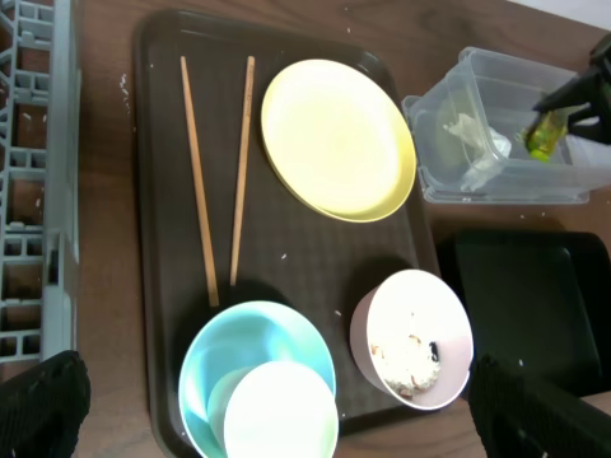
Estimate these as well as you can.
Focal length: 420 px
Depth-wise, along the approach, the white bowl seen at (413, 293) lies in front of the fingers by 10 in.
Compared with the fingertips, the white bowl seen at (413, 293) sits off to the side by 5 in right.
The forward offset of the light blue bowl seen at (260, 332) from the gripper's fingertips along the tool axis is 8 in.
